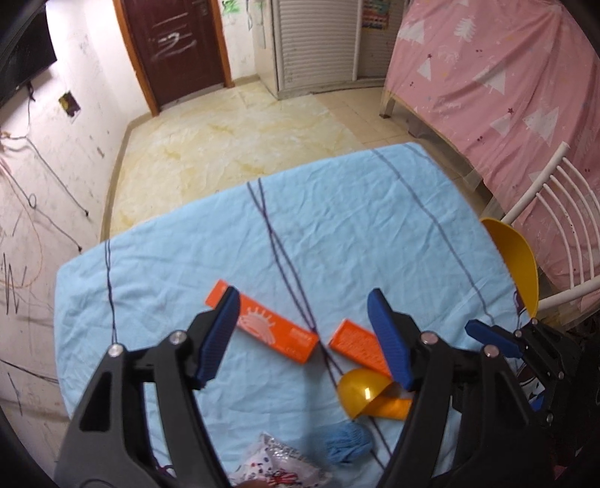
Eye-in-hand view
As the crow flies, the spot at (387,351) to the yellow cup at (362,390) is 6 cm.
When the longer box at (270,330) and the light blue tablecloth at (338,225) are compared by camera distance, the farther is the light blue tablecloth.
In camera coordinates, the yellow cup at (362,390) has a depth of 12 cm.
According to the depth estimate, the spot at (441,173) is 26 cm from the camera.
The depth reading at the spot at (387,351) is 9 cm.
